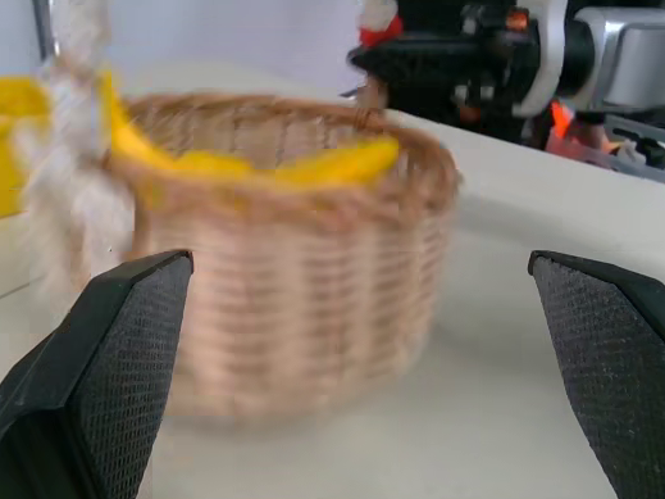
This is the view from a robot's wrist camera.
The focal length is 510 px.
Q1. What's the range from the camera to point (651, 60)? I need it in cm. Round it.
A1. 28 cm

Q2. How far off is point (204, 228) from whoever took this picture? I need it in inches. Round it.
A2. 7 in

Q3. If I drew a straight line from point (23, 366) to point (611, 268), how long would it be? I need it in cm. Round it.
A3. 9 cm

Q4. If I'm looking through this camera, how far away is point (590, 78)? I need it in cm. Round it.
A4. 29 cm

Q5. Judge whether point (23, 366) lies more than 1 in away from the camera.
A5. Yep

